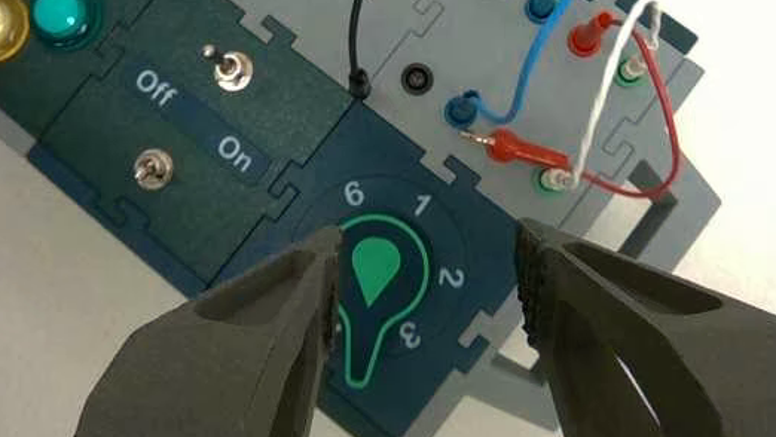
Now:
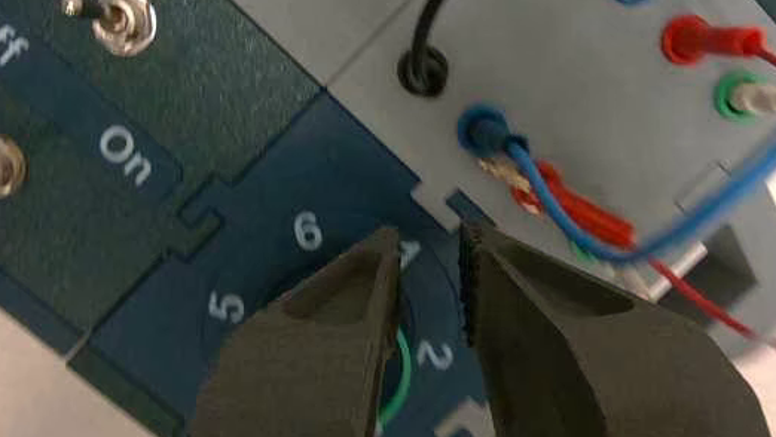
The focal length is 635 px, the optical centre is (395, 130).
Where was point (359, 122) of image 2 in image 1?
[380, 117]
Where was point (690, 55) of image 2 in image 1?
[589, 49]
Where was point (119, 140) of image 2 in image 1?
[231, 144]
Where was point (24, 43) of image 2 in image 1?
[174, 91]
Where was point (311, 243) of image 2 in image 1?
[356, 200]
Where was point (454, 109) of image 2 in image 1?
[440, 101]
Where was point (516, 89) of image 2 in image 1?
[479, 85]
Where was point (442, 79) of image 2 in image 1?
[430, 83]
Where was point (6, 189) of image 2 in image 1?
[160, 184]
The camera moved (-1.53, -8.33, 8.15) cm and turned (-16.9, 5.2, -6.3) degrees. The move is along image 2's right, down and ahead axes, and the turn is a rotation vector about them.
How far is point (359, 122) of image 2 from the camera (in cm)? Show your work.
In image 1: (380, 117)
Lens distortion: small
Without the rotation = (380, 117) rotated by (16.9, -5.2, 6.3) degrees = (332, -83)
Parallax in y = -83 - 122 = -205 px
Pixels from centre = -83 - 130 = -213 px
Depth = (focal length * move down - pixels from centre * move ahead) / parallax = (635 * (-8.33) - (-213) * 8.15) / (-205) = (-5289.55 - (-1735.95)) / (-205) = -3553.6 / (-205) = 17.3 cm
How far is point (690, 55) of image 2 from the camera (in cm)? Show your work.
In image 1: (589, 49)
Lens distortion: small
Without the rotation = (589, 49) rotated by (16.9, -5.2, 6.3) degrees = (559, -129)
Parallax in y = -129 - 55 = -184 px
Pixels from centre = -129 - 130 = -259 px
Depth = (focal length * move down - pixels from centre * move ahead) / parallax = (635 * (-8.33) - (-259) * 8.15) / (-184) = (-5289.55 - (-2110.85)) / (-184) = -3178.7 / (-184) = 17.3 cm
